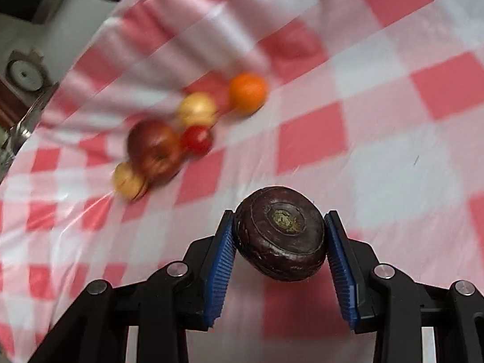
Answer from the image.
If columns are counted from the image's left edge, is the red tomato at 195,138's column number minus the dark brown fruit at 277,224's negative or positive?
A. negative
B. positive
A

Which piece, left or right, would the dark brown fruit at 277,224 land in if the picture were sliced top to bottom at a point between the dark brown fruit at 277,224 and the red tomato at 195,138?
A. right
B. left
A

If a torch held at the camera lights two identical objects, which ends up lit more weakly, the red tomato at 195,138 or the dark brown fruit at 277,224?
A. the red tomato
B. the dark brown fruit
A

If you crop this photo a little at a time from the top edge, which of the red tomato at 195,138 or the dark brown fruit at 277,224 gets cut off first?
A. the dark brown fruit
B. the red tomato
B

